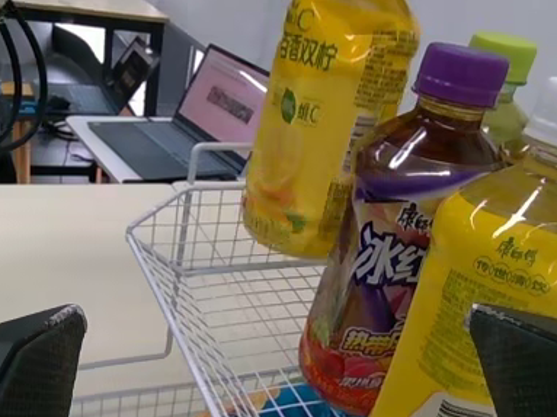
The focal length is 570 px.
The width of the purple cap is 1.7 centimeters.
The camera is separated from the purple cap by 18.6 centimeters.
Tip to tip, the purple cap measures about 2.7 centimeters.
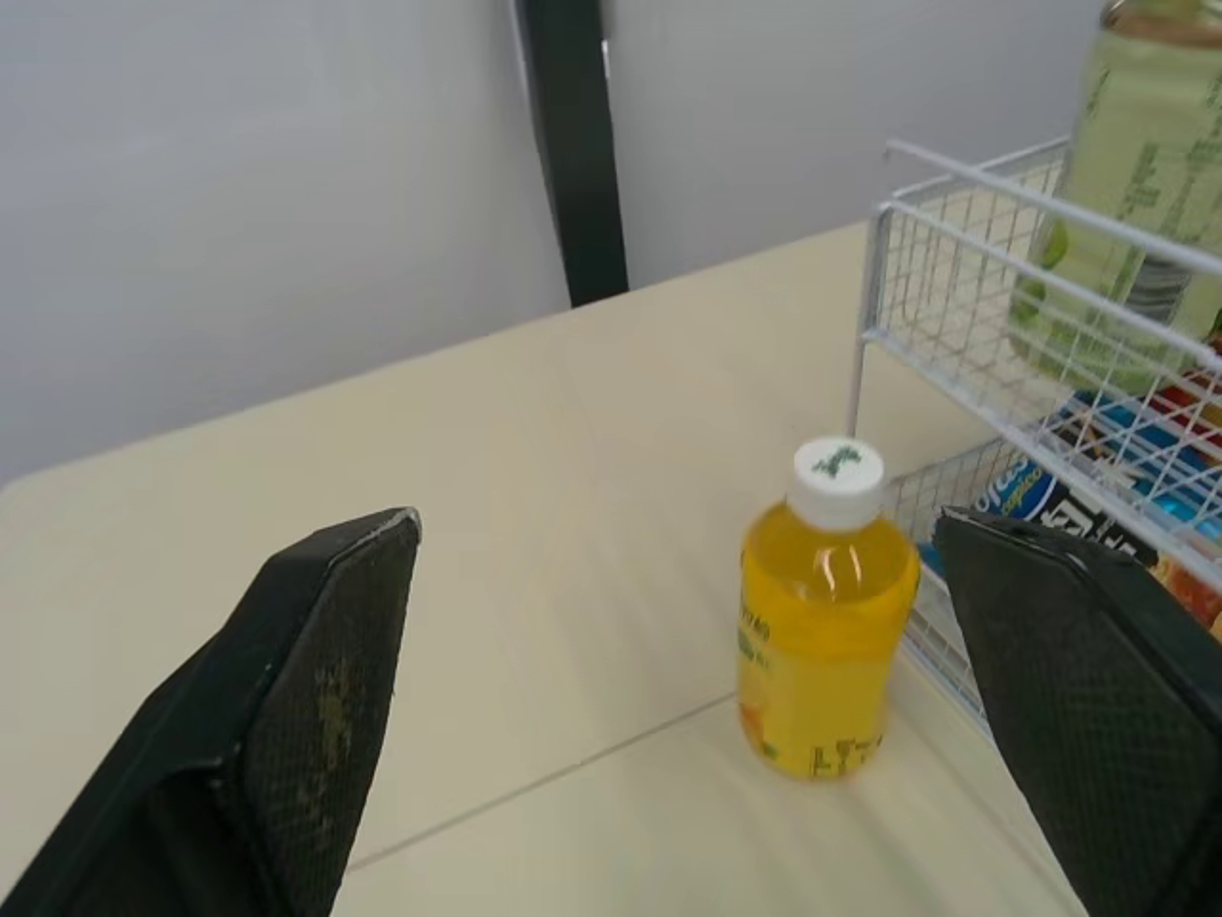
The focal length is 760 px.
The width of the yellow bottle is 5.4 centimeters.
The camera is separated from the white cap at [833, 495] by 23.2 centimeters.
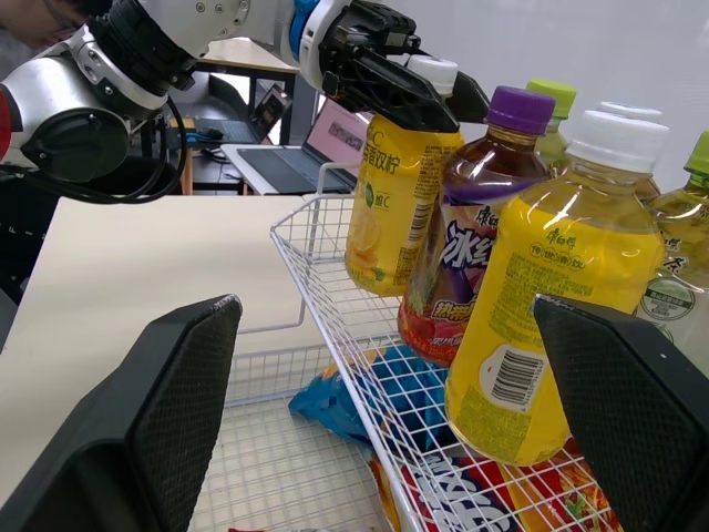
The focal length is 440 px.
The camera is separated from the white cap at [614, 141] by 14.4 centimeters.
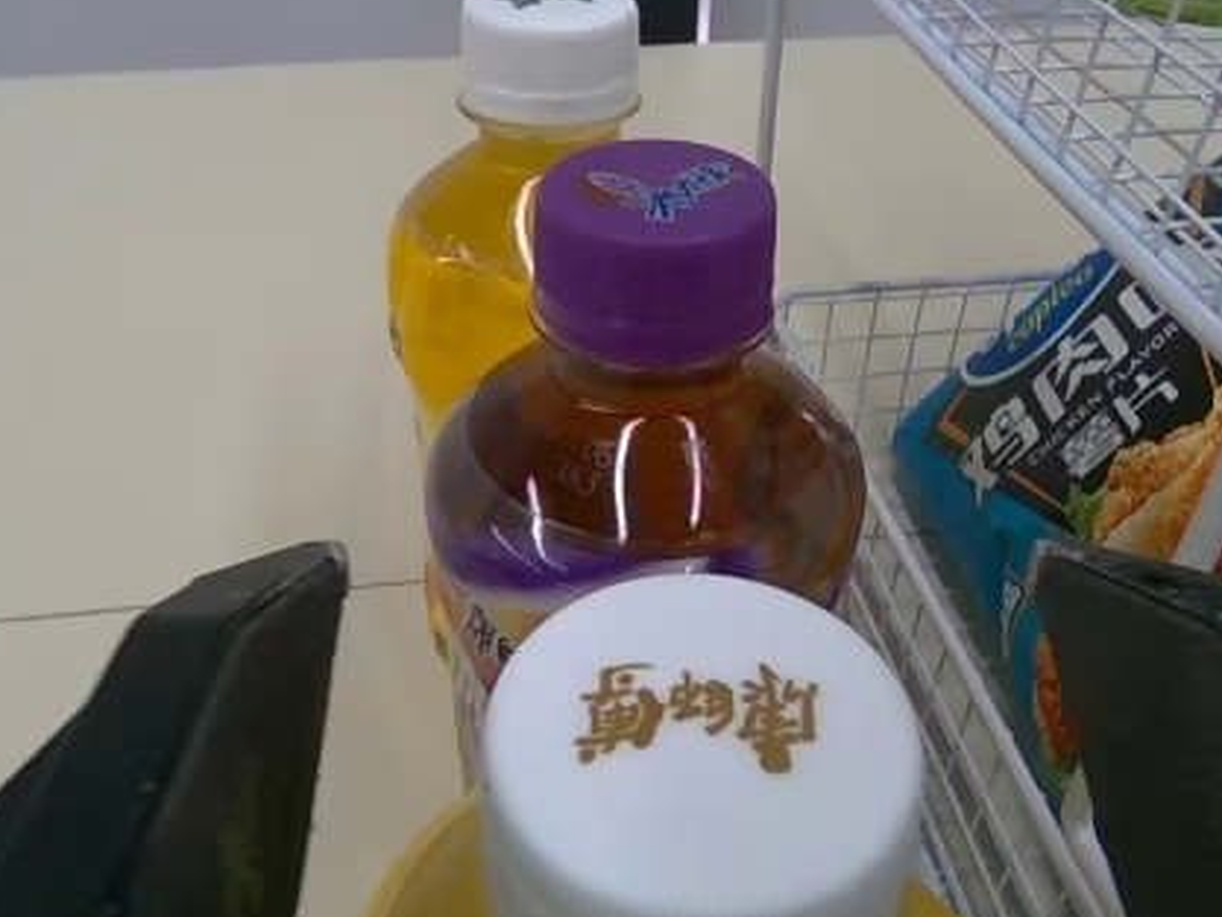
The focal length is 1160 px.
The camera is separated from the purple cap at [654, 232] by 13.1 centimeters.
